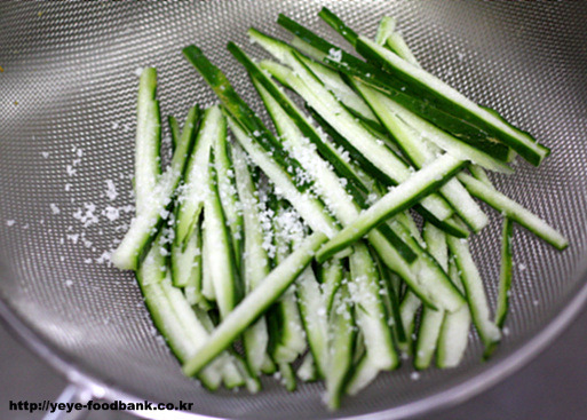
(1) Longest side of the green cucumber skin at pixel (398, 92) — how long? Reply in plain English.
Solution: Judging from the image, the green cucumber skin at pixel (398, 92) is about 6.6 cm long.
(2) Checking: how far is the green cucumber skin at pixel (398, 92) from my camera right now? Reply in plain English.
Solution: The green cucumber skin at pixel (398, 92) is at a depth of 19.7 cm.
